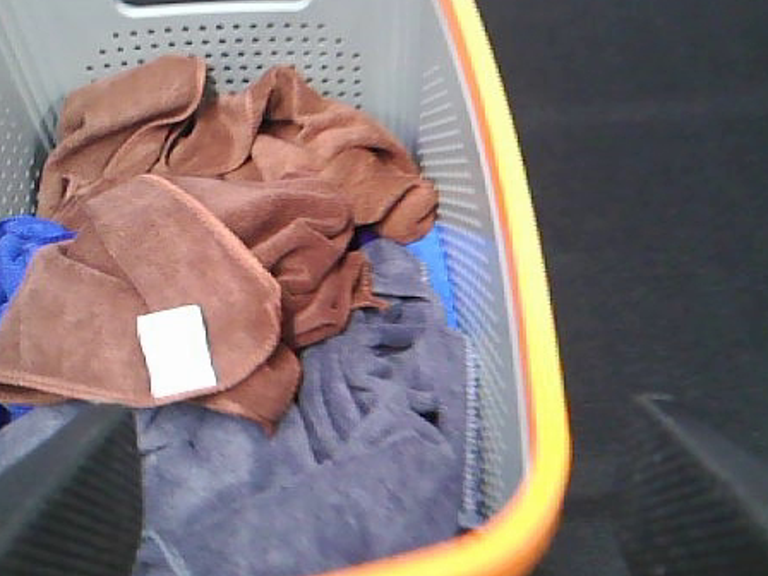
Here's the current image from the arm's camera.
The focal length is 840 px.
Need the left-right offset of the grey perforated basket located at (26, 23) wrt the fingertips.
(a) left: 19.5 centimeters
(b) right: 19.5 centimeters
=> a
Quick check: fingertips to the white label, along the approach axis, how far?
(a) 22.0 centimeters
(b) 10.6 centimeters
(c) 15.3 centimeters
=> a
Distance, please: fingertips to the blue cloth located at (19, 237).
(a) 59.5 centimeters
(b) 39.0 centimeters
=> b
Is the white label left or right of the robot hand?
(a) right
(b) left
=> b
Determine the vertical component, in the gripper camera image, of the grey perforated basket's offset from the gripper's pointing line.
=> up: 1.4 centimeters
